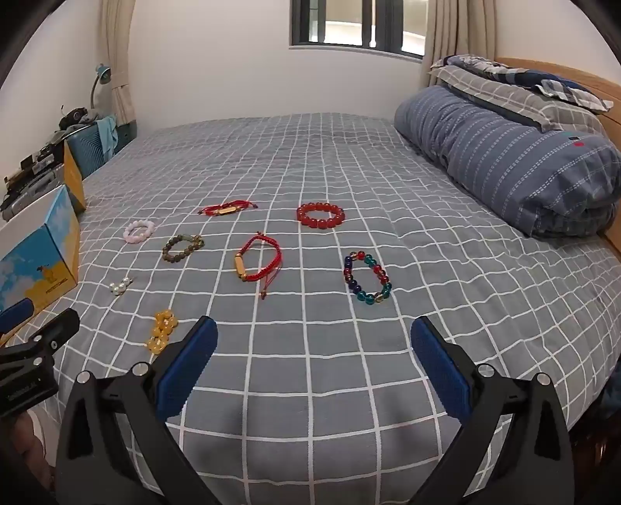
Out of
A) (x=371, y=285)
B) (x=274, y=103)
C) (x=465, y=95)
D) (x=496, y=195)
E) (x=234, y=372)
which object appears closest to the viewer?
(x=234, y=372)

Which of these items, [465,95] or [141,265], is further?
[465,95]

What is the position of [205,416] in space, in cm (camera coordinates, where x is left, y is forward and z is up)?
(8.6, 13.8, -12.6)

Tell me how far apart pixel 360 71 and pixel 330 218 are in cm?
106.4

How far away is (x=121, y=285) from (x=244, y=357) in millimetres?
205

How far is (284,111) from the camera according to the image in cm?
107.5

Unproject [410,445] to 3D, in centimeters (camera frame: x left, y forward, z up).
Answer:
(-7.0, 12.5, -14.3)

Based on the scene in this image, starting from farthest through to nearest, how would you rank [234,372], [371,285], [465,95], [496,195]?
[465,95], [496,195], [371,285], [234,372]

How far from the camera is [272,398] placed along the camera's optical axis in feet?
0.522

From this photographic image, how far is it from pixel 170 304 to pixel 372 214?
1.074 ft

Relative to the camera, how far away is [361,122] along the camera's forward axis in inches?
39.21

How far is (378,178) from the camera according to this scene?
0.552m

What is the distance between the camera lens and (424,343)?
3.72 inches

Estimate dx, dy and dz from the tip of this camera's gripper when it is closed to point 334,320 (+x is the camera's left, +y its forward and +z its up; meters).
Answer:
(-0.016, 0.099, -0.029)

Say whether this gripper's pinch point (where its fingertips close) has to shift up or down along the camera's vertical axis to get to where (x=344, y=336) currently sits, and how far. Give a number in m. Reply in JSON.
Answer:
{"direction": "down", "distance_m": 0.041}

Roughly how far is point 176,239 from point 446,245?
400 millimetres

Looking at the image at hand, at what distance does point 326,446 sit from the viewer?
0.425ft

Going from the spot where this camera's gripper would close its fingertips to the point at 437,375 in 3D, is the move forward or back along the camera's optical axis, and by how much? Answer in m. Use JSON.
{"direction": "back", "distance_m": 0.050}

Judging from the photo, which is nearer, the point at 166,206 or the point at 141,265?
the point at 141,265

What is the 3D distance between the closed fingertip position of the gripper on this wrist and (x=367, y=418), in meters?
0.098

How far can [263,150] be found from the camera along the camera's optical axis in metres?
0.744

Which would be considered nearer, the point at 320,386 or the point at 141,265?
the point at 320,386

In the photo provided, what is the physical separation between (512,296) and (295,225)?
1.084ft

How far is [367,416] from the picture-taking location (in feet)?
0.488

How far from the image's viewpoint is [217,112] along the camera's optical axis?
104.7 cm

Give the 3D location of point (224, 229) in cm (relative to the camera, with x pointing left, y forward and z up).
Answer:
(13.9, 34.0, 3.5)

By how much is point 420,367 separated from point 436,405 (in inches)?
1.59
